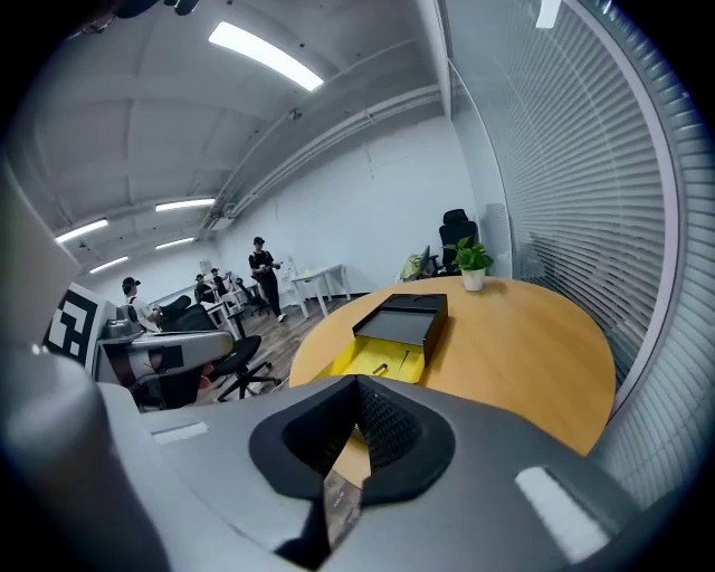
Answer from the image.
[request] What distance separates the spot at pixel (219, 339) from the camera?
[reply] 0.15 meters
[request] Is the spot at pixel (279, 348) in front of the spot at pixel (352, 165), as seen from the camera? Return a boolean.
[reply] True
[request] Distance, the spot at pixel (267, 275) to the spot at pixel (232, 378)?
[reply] 2.14 meters
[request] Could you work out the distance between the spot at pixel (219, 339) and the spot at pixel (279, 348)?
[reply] 2.23 meters
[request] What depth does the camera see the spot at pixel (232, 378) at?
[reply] 1.55 meters
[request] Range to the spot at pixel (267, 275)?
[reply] 3.20 meters
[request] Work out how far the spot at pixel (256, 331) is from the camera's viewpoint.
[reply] 2.86 meters
